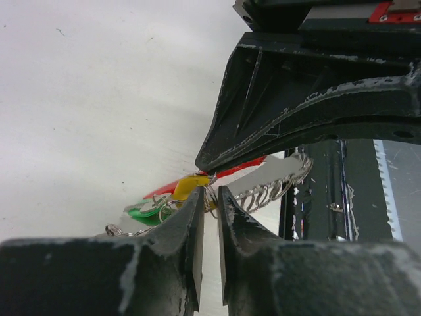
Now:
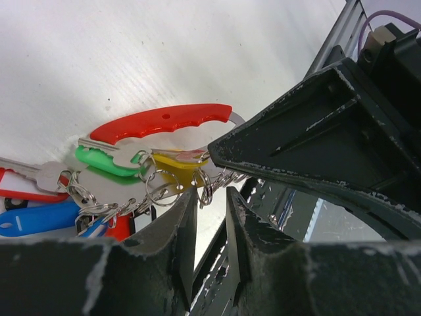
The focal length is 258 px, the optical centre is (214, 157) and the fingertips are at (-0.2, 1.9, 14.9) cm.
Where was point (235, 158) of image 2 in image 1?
[214, 157]
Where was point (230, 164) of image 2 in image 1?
[214, 164]
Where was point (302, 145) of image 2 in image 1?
[255, 111]
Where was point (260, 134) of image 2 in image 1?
[224, 127]
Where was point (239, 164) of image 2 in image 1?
[218, 158]
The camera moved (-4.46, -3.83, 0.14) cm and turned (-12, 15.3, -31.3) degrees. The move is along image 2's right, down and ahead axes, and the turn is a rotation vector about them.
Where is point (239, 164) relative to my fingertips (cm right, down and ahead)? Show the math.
In image 1: (218, 158)
Lens distortion: small
Without the rotation = (218, 158) rotated by (12, -15.3, 31.3) degrees = (164, 88)
Parallax in y = 88 − 164 = -76 px
Pixels from centre = 88 − 157 = -69 px
Depth = (focal length × move down − pixels from centre × move ahead) / parallax = (258 × (-3.83) − (-69) × 0.14) / (-76) = (-988.14 − (-9.66)) / (-76) = -978.48 / (-76) = 12.9 cm
Right of the camera = (x − centre x) × depth / focal length = (239 − 214) × 12.9 / 258 = 1.2 cm
Down from the camera = (y − centre y) × depth / focal length = (164 − 157) × 12.9 / 258 = 0.3 cm
From the fingertips = (right, down, depth) − fingertips = (1.2, 0.3, 12.9) − (-0.2, 1.9, 14.9) = (1.4, -1.6, -2.0) cm
Would closing now pinch that exact spot? no
